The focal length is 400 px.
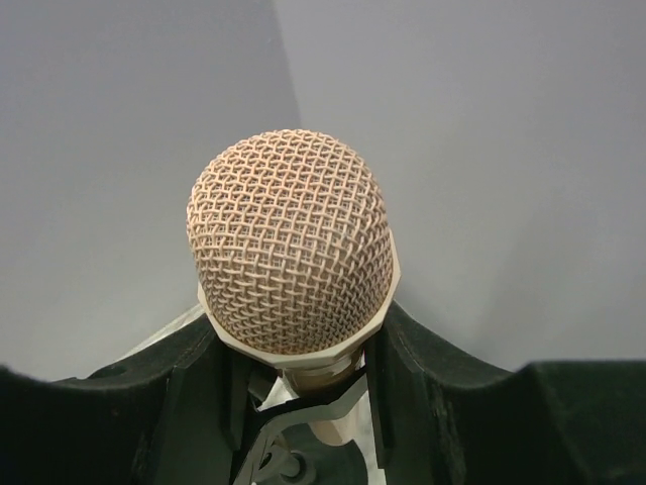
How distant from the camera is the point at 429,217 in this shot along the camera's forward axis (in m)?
0.424

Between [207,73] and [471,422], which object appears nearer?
[471,422]

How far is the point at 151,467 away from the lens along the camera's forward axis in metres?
0.065

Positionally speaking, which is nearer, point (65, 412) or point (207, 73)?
point (65, 412)

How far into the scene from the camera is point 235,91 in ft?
1.504

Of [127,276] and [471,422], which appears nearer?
[471,422]

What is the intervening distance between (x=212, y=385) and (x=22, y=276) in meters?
0.466

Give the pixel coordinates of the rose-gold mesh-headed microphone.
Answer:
(291, 237)

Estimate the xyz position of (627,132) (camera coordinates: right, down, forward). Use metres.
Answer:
(0.163, -0.060, 0.212)

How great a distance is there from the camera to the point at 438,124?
33.0cm

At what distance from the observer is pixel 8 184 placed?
14.62 inches

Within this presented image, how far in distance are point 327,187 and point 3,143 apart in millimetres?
399

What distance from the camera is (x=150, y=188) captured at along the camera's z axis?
0.469 meters

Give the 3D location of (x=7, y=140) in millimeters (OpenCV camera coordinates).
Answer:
(-283, -92, 349)

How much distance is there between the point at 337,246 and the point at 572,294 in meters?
0.308

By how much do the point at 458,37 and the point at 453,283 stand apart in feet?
0.904

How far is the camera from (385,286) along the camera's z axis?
0.098 meters

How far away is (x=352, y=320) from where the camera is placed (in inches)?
3.57
